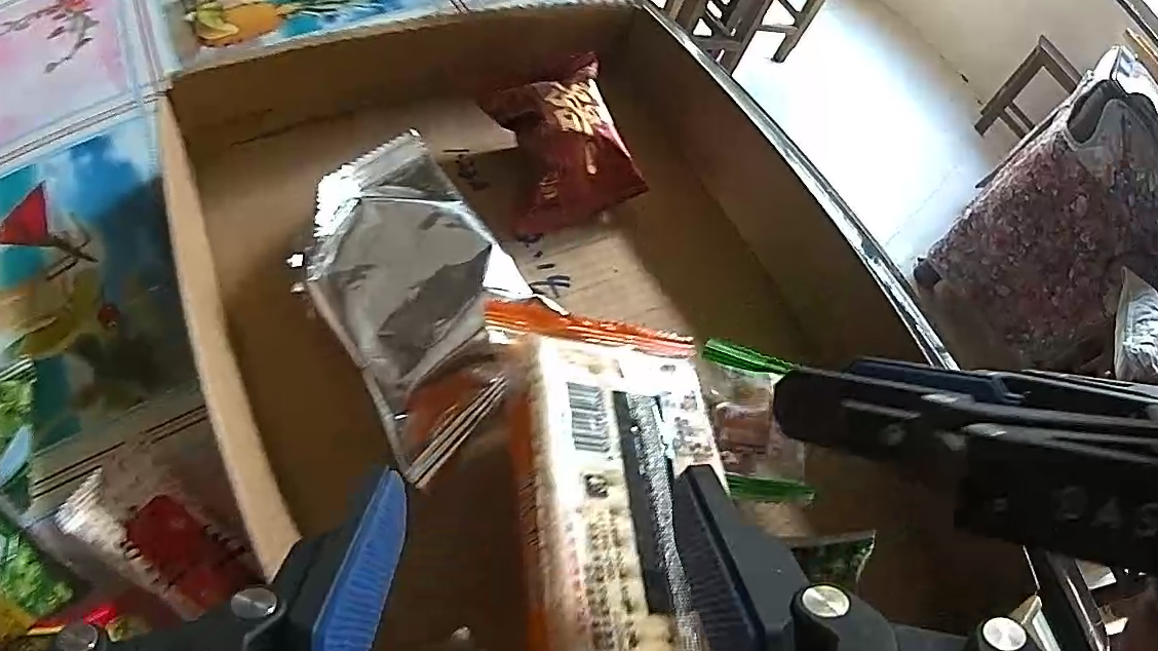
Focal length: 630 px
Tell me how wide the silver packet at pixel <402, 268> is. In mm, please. 54 millimeters.
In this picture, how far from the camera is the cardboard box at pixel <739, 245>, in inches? 9.6 inches.
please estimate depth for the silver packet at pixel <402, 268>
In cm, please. 17.7 centimeters.
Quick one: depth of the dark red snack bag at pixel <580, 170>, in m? 0.217 meters.
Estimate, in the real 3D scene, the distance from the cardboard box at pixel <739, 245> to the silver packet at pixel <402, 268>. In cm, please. 13.8 centimeters.
